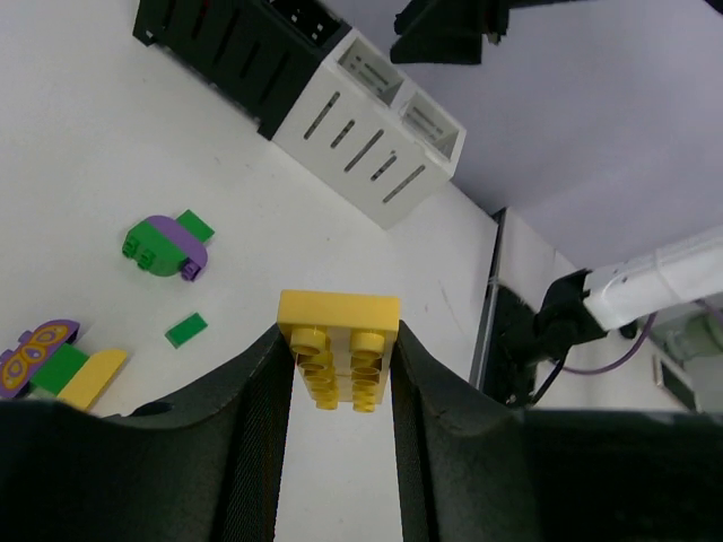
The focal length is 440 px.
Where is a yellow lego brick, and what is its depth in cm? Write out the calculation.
Position in the image: (81, 392)
Endpoints: (82, 368), (105, 386)
Size in pixels = sqrt((105 - 82)**2 + (386 - 368)**2) = 29 px
Real size ~ 2.0 cm
Distance from the camera = focal length * real size / size in pixels = 440 * 2.0 / 29 = 30.3 cm
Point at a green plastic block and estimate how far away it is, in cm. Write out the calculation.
Position in the image: (194, 324)
Endpoints: (170, 341), (202, 318)
Size in pixels = sqrt((202 - 170)**2 + (341 - 318)**2) = 39 px
Real size ~ 3.3 cm
Distance from the camera = focal length * real size / size in pixels = 440 * 3.3 / 39 = 37.2 cm
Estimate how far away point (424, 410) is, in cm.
7.6
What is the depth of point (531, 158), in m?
0.719
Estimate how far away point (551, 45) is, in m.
0.595
